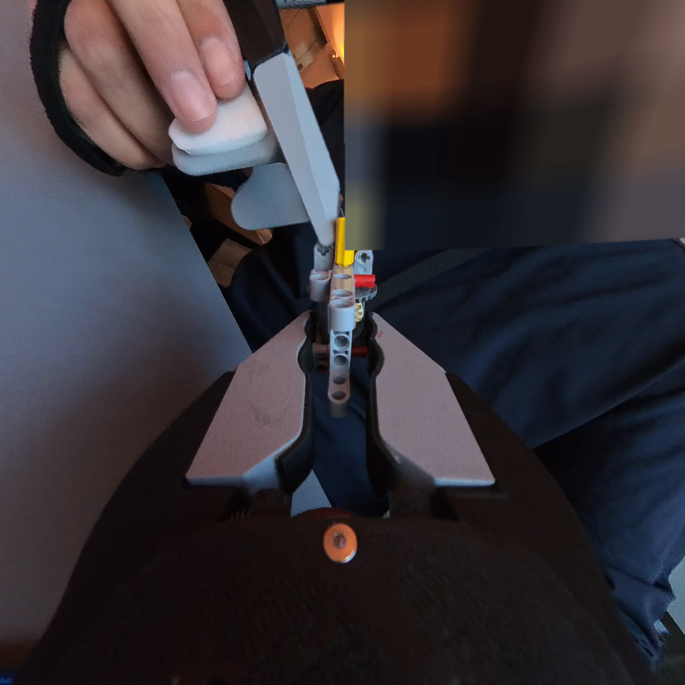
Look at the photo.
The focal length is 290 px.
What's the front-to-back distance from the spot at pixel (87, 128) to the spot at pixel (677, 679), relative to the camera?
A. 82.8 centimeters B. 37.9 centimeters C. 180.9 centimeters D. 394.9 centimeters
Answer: C. 180.9 centimeters
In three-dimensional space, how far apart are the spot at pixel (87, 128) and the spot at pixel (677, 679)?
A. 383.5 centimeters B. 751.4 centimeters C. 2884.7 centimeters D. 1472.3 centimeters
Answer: A. 383.5 centimeters
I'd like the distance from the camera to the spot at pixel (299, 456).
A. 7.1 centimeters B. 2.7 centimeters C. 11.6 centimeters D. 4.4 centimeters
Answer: A. 7.1 centimeters
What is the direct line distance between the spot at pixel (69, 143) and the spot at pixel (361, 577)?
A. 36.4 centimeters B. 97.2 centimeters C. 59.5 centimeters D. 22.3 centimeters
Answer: D. 22.3 centimeters
